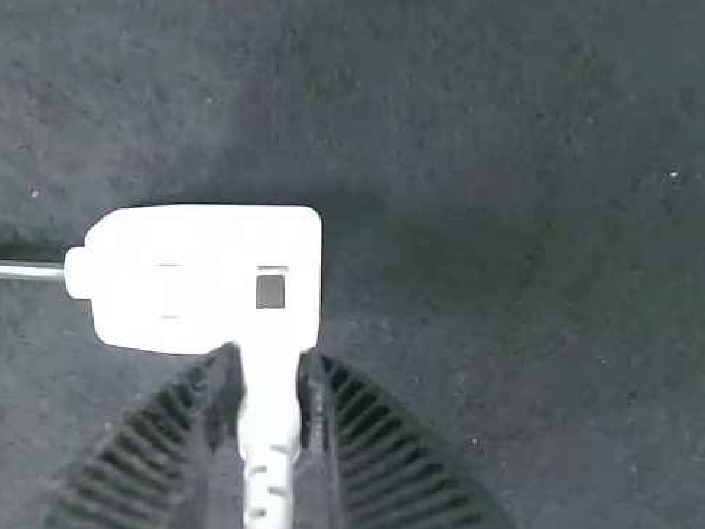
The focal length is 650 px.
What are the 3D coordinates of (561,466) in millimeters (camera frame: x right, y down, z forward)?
(52, 51, 164)

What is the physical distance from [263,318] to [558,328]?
0.226 ft

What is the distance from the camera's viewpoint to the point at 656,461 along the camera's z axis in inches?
6.44

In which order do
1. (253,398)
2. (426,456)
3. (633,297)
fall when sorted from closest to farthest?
(426,456), (253,398), (633,297)

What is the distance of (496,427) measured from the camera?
161mm

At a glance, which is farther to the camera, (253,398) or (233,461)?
(233,461)

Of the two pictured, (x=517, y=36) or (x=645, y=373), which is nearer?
(x=517, y=36)

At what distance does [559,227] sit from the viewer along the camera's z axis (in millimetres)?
146

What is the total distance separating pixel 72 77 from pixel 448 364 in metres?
0.105

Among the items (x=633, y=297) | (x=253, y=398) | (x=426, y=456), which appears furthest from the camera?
(x=633, y=297)

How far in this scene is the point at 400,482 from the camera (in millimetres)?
95

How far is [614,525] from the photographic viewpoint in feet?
0.556

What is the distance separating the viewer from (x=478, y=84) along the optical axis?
0.449ft

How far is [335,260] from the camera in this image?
0.486ft

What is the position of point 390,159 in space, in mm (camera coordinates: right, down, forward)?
(8, -22, 141)

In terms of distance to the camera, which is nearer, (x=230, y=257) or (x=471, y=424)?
(x=230, y=257)

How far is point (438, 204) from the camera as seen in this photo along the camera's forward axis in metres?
0.144

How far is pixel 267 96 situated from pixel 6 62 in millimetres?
55

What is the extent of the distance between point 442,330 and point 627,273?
0.140 ft

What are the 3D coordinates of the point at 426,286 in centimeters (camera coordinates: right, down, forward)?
(1.7, 0.5, 15.0)

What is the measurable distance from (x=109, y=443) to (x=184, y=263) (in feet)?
0.154

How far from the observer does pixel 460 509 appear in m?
0.089
